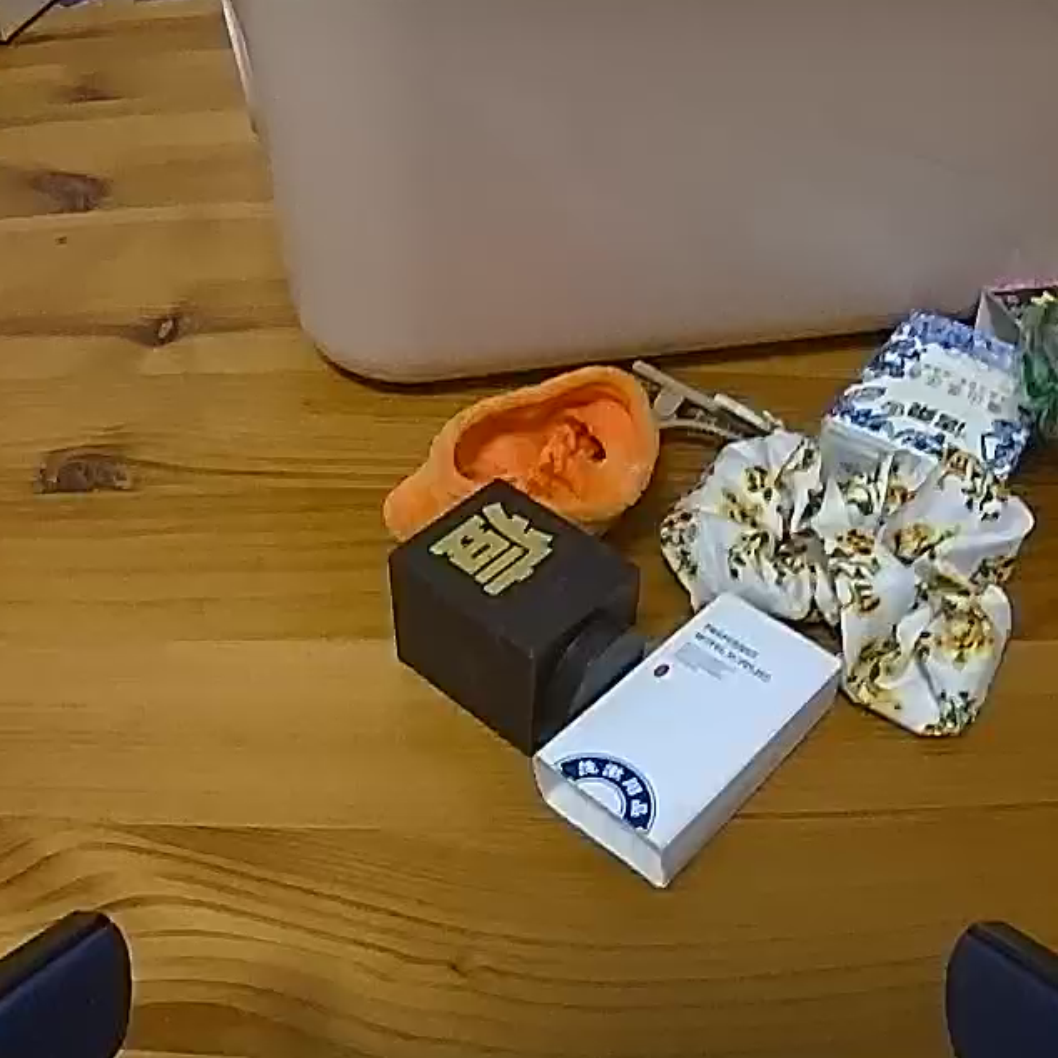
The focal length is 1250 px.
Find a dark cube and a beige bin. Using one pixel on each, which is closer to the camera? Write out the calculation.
Dark cube: at (513, 611), depth ~ 23.3 cm
Beige bin: at (710, 110), depth ~ 26.5 cm
Compare the depths: 23.3 < 26.5
Answer: dark cube
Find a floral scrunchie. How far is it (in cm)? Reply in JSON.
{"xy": [876, 558], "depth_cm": 25.3}
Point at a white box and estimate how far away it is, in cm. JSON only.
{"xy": [693, 730], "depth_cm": 23.6}
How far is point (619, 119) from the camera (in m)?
0.262
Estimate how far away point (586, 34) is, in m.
0.242
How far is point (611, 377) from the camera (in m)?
0.286
